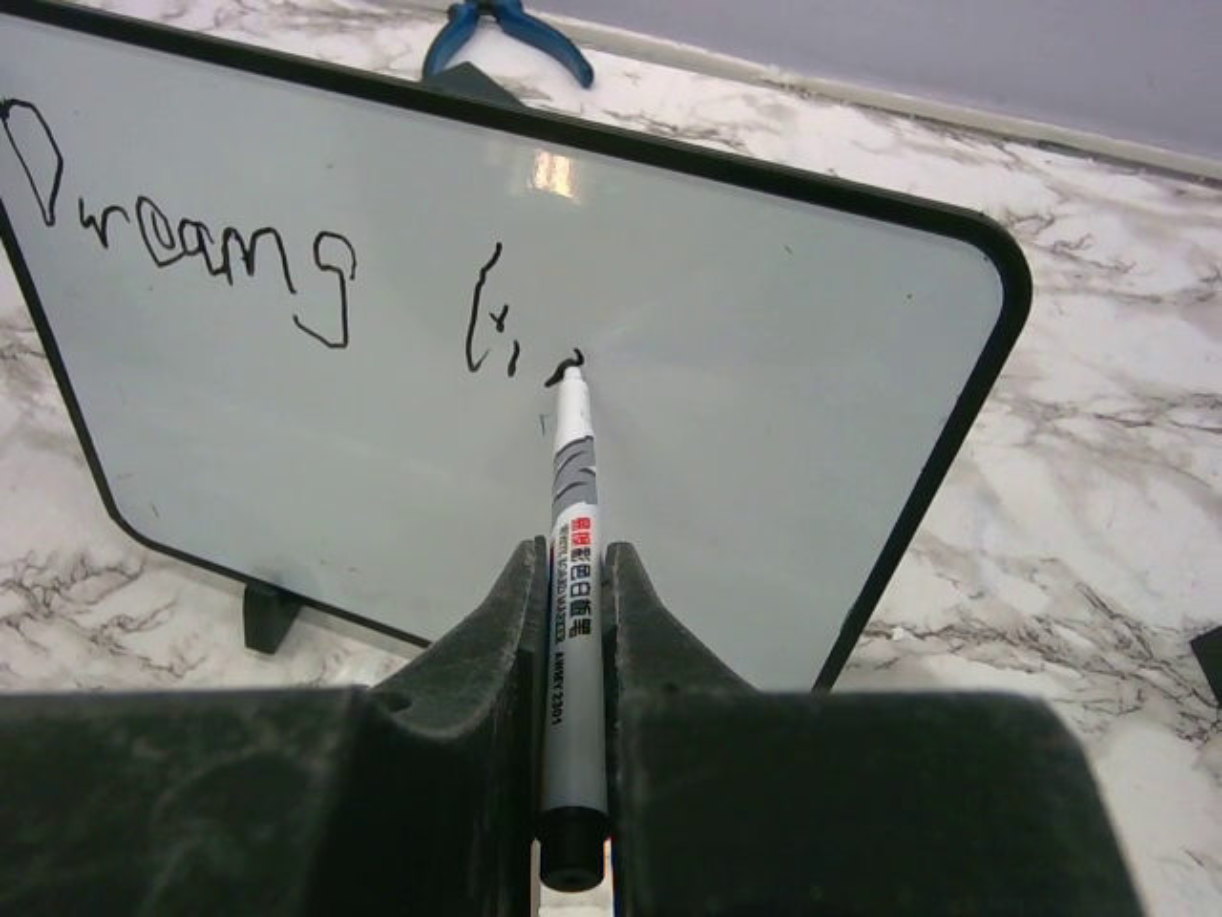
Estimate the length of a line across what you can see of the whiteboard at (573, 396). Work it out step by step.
Real span ≈ 29.2 cm
Endpoints: (17, 271), (937, 479)
Span in the image = √((937 - 17)² + (479 - 271)²) = 943 px
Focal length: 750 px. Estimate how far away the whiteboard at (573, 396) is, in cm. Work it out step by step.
Distance = focal length × real span / span in the image = 750 × 29.2 / 943 = 23.2 cm
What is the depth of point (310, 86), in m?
0.18
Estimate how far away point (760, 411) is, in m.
0.20
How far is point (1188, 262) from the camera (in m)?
0.47
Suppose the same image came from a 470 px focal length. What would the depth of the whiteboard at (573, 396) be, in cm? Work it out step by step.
Distance = focal length × real span / span in the image = 470 × 29.2 / 943 = 14.6 cm
